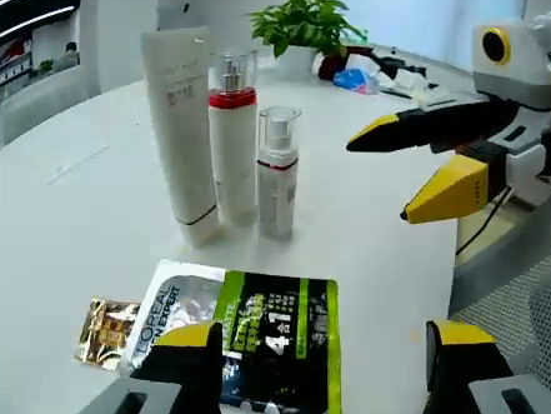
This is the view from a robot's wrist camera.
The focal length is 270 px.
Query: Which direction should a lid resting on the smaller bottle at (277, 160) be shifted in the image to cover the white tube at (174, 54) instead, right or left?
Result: Left
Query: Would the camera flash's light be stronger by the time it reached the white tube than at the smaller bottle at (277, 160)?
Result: Yes
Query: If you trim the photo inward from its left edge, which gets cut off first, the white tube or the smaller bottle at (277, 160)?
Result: The white tube
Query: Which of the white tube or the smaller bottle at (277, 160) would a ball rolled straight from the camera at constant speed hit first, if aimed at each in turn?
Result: The white tube
